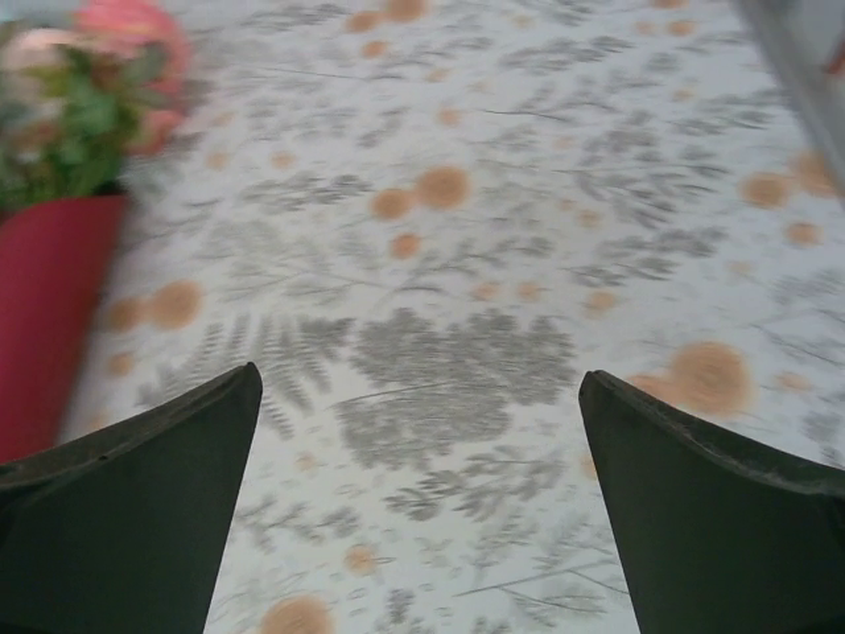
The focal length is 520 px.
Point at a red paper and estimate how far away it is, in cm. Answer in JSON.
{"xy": [57, 245], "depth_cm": 34.1}
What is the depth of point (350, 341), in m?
0.351
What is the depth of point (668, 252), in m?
0.343
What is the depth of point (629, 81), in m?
0.401
